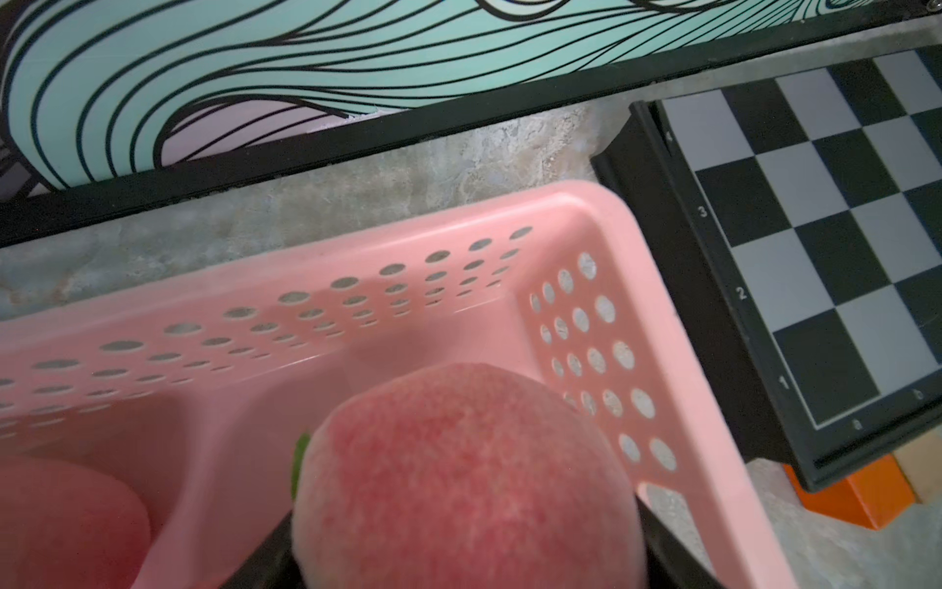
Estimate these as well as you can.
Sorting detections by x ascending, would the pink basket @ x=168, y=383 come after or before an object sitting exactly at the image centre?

before

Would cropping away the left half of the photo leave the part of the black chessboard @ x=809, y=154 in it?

yes

